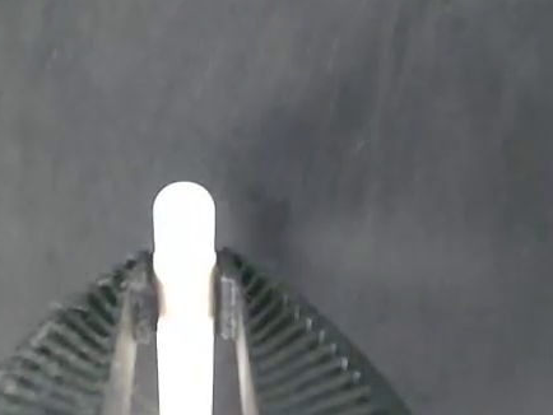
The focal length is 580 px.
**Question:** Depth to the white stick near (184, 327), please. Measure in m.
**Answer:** The camera is 0.128 meters from the white stick near (184, 327).

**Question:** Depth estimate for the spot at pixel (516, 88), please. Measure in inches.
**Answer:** 5.3 inches, roughly.

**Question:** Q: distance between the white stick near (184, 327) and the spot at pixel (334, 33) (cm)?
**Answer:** Somewhere around 7.3 centimeters.

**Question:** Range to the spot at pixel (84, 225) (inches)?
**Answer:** Estimated at 5.8 inches.

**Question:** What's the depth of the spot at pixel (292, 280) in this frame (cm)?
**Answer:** Depth: 15.5 centimeters.

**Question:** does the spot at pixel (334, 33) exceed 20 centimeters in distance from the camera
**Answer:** no

